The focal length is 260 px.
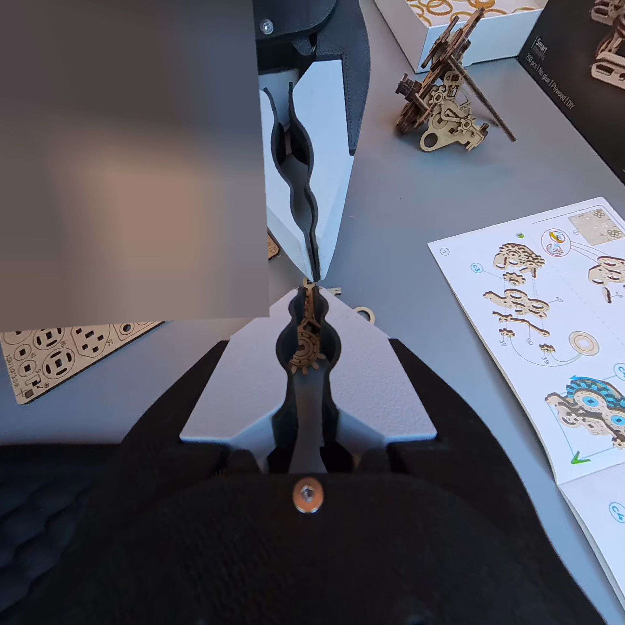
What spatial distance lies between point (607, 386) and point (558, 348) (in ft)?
0.09

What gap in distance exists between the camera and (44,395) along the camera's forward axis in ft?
0.51

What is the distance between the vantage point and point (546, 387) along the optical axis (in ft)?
0.47

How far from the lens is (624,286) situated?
168mm

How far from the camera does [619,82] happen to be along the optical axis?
0.619 feet

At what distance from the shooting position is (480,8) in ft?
0.53

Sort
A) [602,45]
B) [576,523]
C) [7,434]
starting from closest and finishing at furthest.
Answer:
[576,523] < [7,434] < [602,45]

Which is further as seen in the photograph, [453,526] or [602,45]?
[602,45]

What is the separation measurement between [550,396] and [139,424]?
0.19 meters

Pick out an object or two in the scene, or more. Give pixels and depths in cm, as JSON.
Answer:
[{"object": "gear assembly", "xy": [306, 341], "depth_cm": 16.0}]

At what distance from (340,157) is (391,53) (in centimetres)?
24.1

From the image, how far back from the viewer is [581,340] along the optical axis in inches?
6.08

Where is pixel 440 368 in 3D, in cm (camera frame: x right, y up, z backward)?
(7.6, -3.3, -15.6)

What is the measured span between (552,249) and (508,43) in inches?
8.58

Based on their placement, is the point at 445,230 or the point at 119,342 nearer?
the point at 119,342

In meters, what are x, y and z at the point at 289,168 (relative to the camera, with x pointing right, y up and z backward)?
(-0.019, 0.118, -0.216)

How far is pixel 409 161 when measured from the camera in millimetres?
215

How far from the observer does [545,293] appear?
169mm
